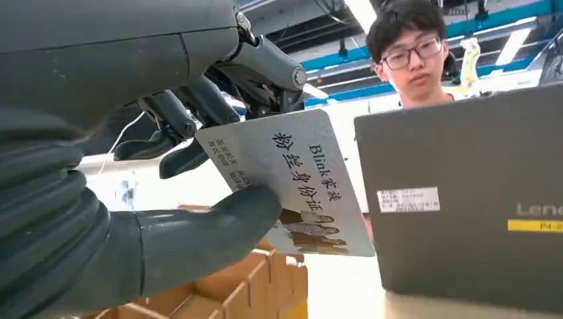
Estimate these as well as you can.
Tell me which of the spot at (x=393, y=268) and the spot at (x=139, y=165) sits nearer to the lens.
spot at (x=393, y=268)
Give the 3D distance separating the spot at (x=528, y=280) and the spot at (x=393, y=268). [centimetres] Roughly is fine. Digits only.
13
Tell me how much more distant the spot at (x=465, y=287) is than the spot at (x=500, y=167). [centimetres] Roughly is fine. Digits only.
6
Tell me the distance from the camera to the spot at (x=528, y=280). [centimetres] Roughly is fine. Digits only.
30
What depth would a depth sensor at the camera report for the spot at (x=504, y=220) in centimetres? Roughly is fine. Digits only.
29
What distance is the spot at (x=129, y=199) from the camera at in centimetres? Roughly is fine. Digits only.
93
